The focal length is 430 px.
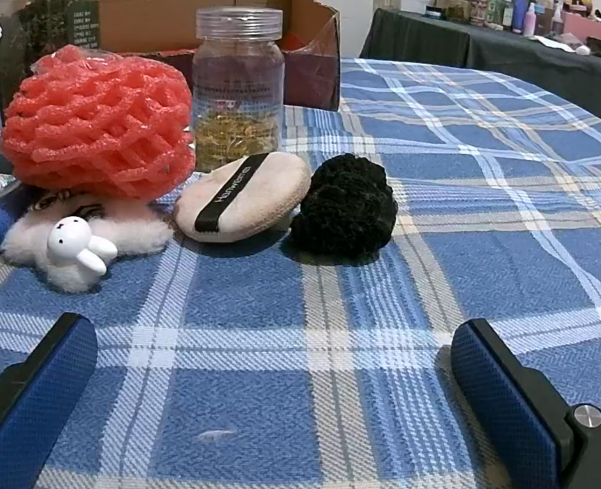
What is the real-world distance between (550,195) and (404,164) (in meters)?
0.082

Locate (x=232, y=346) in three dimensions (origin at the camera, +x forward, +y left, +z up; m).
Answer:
(0.113, 0.018, -0.028)

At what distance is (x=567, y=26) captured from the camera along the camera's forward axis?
3.593 feet

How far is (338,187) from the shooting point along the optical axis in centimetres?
14.4

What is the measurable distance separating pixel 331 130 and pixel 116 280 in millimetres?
169

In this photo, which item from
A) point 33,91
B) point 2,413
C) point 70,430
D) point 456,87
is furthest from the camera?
point 456,87

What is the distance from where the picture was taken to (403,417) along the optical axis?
95mm

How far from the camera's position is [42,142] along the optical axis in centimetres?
11.9

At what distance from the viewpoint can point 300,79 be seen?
11.07 inches

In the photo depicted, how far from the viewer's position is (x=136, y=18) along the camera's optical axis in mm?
456

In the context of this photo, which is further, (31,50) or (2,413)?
(31,50)

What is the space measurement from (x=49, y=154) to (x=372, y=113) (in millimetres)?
234

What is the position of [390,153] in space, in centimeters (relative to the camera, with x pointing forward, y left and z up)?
(23.4, -5.1, 5.0)

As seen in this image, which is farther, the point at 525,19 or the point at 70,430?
the point at 525,19

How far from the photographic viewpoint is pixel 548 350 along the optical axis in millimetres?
114

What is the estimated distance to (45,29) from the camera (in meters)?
0.146

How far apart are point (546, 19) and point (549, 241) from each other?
55.05 inches

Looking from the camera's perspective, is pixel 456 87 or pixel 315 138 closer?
pixel 315 138

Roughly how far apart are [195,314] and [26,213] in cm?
8.1

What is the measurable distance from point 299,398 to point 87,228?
0.083 m

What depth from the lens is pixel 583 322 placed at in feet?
0.404

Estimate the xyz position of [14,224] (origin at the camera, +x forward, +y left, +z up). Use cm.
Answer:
(13.9, 10.9, 0.5)

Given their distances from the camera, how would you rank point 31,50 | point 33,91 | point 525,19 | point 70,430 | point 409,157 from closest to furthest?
point 70,430, point 33,91, point 31,50, point 409,157, point 525,19
